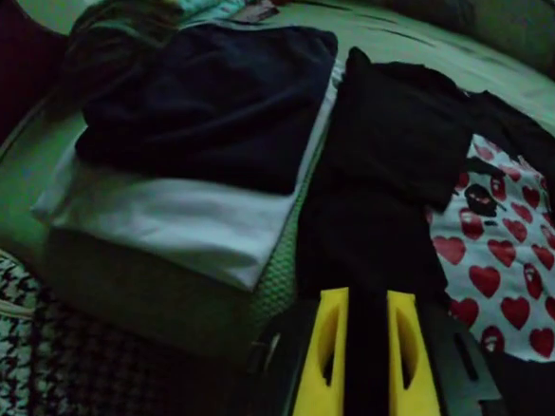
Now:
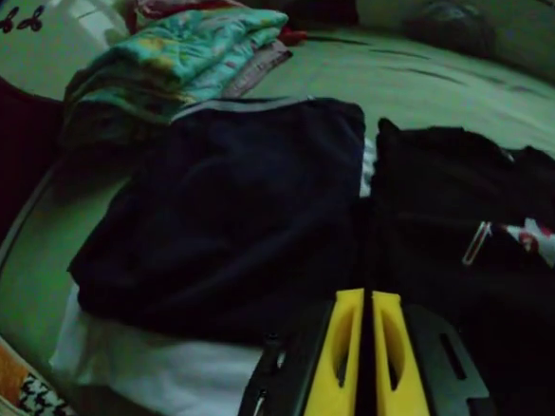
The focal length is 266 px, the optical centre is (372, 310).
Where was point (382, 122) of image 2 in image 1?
[354, 49]
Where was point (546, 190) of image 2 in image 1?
[498, 122]
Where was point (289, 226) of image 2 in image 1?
[267, 99]
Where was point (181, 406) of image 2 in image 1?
[147, 230]
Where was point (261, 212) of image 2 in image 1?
[245, 89]
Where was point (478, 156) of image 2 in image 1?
[436, 87]
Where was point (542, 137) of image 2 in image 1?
[503, 93]
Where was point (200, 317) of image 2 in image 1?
[180, 154]
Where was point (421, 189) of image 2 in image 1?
[381, 98]
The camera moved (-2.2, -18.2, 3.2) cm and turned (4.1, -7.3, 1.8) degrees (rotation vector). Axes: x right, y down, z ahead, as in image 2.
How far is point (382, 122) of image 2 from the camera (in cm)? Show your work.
Same point in image 1: (354, 49)
Lens distortion: too large to triangulate
Depth by eye ≈ 41.0 cm
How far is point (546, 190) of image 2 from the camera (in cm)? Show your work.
Same point in image 1: (498, 122)
Lens distortion: too large to triangulate
Depth by eye ≈ 49.9 cm
